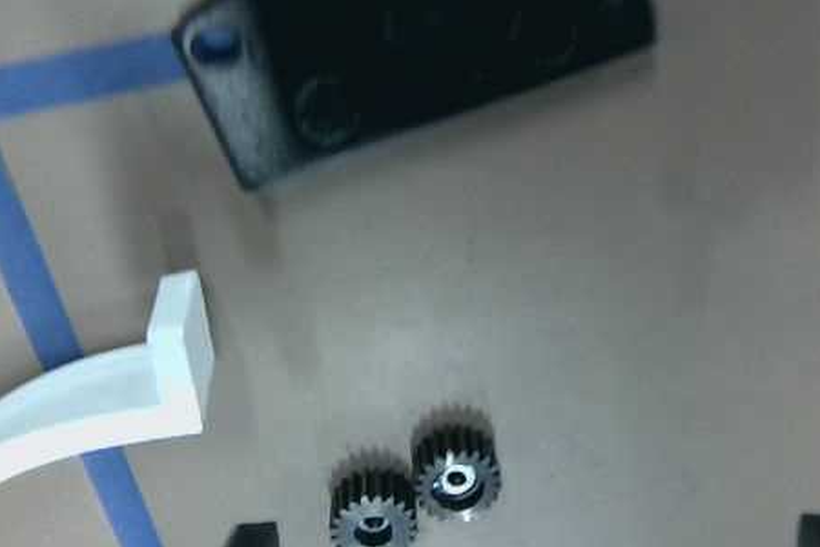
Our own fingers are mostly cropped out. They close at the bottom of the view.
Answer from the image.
Is the small toothed bearing gear at (456, 467) on the gripper's right or left side? -> Left.
What's the forward offset of the small toothed bearing gear at (456, 467) from the fingertips along the tool axis? -> ~4.3 centimetres.
